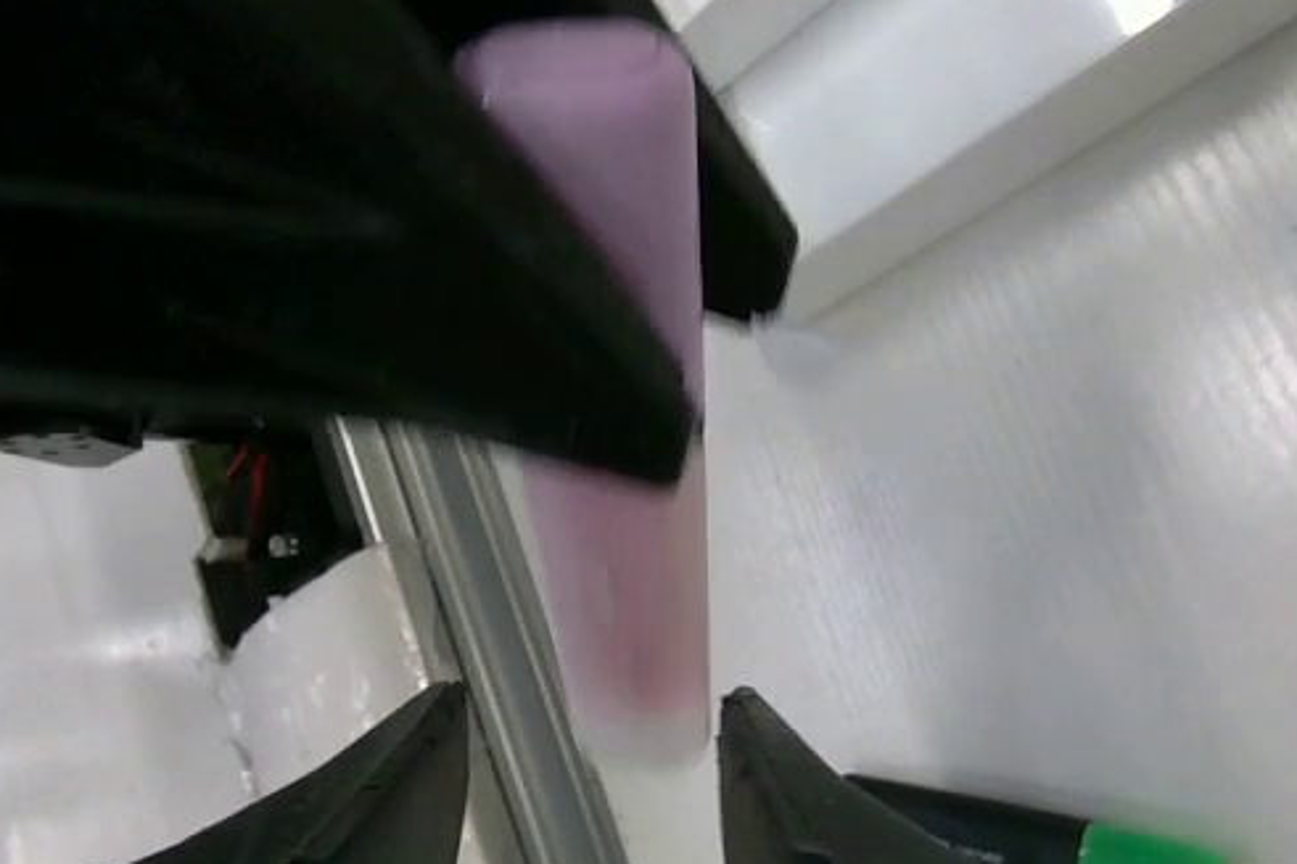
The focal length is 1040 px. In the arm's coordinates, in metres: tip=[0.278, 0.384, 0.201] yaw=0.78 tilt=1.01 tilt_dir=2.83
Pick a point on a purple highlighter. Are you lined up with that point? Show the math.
Purple highlighter: pixel (637, 603)
Where the gripper would land if lowered straight down: (987, 631)
Gap right in the picture ~ 0.023 m, after correcting for the viewing angle (in raw pixels, the point is left of the landing spot)
Gap up in the picture ~ 0.016 m
Picture right, in the arm's axes = (cos(yaw), sin(yaw)) = (cos(0.78), sin(0.78)) = (0.711, 0.703)
Picture up, in the arm's axes = (-sin(yaw), cos(yaw)) = (-0.703, 0.711)
Move = gap right * picture right + gap up * picture up = 0.023 * (0.711, 0.703) + 0.016 * (-0.703, 0.711) = (0.005, 0.028) m
Target = tip + move = (0.278, 0.384) + (0.005, 0.028) = (0.283, 0.412) m
Distance to move = sqrt(0.005**2 + 0.028**2) = 0.028 m
Lined up (within 0.02 m)? 0.028 >= 0.02, so no
